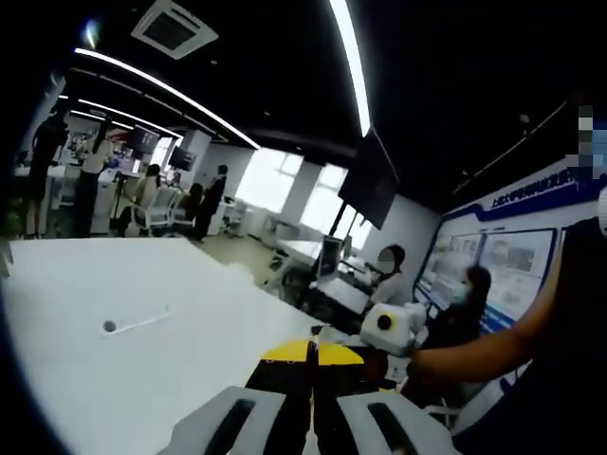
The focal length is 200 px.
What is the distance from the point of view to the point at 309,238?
491.1 cm

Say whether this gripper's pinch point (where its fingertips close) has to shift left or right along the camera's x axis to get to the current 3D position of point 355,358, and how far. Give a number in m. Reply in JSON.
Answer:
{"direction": "right", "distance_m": 0.022}

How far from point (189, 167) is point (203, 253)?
300.0 centimetres

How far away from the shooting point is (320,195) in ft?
16.28

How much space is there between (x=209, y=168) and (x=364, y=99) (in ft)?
18.41

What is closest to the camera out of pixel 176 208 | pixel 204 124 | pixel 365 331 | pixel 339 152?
pixel 365 331

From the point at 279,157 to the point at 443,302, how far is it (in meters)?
5.20

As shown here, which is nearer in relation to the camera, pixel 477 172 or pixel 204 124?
pixel 477 172

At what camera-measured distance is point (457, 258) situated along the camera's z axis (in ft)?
8.06

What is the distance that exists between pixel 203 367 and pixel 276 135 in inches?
184.05

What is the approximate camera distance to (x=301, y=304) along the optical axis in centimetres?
104.7

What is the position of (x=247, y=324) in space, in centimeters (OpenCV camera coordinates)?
(-22.3, 25.7, 60.9)

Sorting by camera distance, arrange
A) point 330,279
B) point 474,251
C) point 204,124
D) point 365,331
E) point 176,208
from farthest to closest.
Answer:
point 204,124
point 176,208
point 474,251
point 330,279
point 365,331

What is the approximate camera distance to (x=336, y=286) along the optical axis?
1.06 m

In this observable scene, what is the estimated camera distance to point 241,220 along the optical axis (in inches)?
185.94

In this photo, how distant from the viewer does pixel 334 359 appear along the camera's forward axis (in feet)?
0.27

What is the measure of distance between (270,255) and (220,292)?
3.79m

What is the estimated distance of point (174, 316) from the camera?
18.12 inches

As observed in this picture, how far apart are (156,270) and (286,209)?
4.65 metres

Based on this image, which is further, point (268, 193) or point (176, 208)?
point (268, 193)

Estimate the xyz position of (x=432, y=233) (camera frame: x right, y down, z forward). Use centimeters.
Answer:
(281.9, -33.4, 419.9)

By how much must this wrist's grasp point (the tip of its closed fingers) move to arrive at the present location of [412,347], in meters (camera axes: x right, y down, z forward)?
(0.139, 0.089, 0.107)

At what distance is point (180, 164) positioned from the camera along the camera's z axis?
2.75 meters

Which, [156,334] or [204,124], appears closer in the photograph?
[156,334]

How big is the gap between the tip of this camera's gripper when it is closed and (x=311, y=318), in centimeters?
75.3

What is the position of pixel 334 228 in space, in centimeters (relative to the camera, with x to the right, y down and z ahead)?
(10.7, -9.8, 105.2)

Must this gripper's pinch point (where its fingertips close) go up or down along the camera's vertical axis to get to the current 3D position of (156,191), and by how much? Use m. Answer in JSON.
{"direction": "up", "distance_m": 0.752}
